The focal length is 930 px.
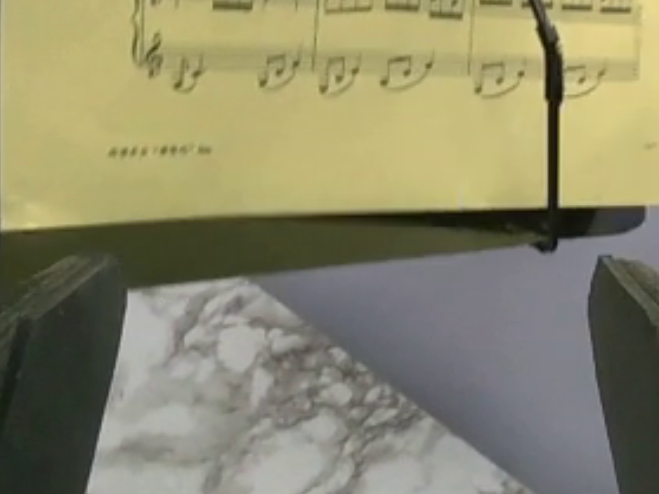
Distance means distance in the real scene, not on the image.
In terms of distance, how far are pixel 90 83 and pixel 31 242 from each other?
0.040 metres

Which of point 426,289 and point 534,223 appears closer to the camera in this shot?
point 534,223

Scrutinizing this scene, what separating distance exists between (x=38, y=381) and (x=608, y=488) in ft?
2.503

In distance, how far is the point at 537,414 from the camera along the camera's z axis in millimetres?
813

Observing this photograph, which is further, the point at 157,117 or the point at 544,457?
the point at 544,457

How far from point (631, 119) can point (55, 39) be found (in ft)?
0.570

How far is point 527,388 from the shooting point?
806 millimetres

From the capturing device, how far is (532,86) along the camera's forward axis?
0.273 metres

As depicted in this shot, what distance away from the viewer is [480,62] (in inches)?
10.37

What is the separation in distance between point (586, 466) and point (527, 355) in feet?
0.369

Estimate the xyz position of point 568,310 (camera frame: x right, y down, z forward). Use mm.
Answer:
(195, 52, 753)

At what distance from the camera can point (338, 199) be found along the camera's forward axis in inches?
10.05

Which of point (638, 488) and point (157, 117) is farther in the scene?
point (157, 117)

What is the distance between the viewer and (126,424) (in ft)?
2.455

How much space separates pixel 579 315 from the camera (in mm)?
749

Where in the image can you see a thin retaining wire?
(553, 117)

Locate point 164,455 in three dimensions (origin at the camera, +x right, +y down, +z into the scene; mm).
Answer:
(-126, 158, 738)

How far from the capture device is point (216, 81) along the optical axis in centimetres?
23.3
